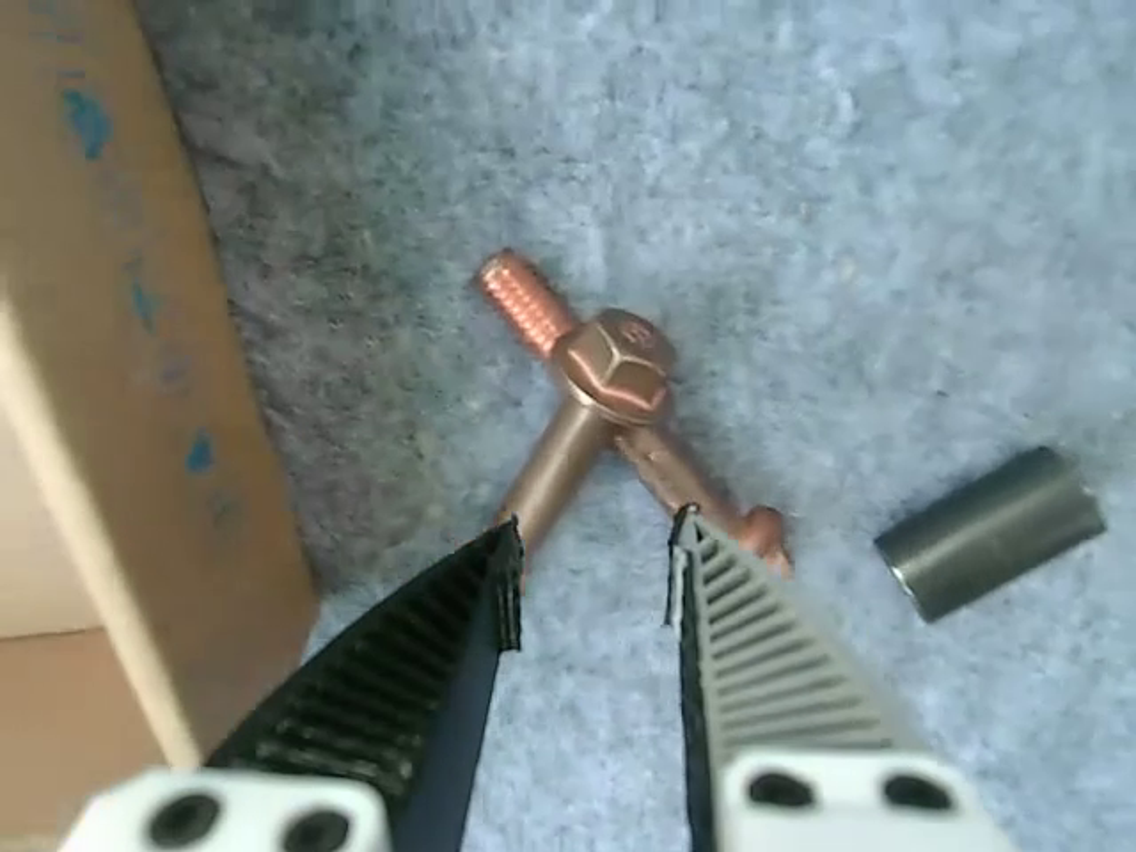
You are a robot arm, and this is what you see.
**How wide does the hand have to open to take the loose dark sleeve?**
1.8 centimetres.

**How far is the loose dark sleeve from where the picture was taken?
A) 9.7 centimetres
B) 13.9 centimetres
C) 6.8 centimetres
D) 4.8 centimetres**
B)

